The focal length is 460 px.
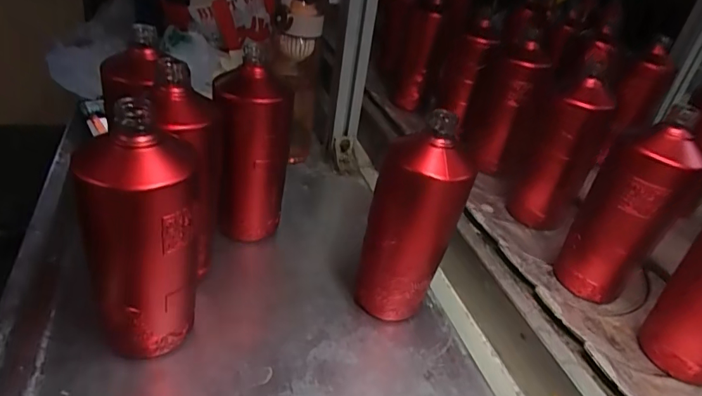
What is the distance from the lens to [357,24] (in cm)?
70.9

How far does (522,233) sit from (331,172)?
0.287 meters

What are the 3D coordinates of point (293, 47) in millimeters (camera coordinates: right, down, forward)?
(-90, -232, 712)

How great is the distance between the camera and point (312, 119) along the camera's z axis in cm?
83.2

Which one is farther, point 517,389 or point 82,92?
point 82,92

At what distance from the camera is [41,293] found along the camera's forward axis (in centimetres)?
42.5

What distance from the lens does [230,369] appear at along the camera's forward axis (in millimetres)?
397

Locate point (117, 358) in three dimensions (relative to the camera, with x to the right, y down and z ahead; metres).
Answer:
(-0.198, 0.136, 0.390)

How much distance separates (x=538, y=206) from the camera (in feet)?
1.999

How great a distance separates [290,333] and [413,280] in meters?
0.129

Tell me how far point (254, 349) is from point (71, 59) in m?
0.665

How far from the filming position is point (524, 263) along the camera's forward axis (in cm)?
54.0

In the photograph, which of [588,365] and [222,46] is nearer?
[588,365]

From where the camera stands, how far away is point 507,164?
0.740m

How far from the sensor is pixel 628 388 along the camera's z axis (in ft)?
1.353

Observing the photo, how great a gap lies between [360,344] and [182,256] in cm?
19.6

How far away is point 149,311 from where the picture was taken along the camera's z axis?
1.158ft

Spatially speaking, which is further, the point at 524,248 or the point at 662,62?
the point at 662,62

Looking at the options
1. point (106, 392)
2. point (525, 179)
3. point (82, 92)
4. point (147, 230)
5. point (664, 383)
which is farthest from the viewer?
point (82, 92)

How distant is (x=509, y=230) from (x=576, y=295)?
11.4 centimetres

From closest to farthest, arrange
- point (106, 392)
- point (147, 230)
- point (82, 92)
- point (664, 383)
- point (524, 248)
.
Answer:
point (147, 230), point (106, 392), point (664, 383), point (524, 248), point (82, 92)

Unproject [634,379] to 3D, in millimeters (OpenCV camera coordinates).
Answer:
(262, 167, 424)

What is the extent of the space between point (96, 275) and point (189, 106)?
0.494 ft
